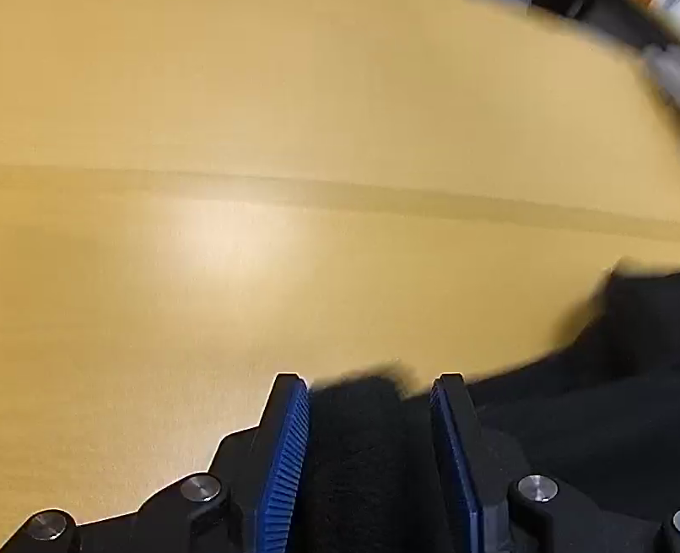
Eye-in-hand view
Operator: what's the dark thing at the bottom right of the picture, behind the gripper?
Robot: it looks like a piece of black fabric, maybe a cloth or some clothing.
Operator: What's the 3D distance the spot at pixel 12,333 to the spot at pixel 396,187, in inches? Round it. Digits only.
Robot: 8
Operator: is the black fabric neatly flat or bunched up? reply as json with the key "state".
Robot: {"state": "bunched up"}
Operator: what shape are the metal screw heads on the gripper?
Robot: they're round.
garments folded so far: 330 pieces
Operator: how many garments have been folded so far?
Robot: 330 pieces
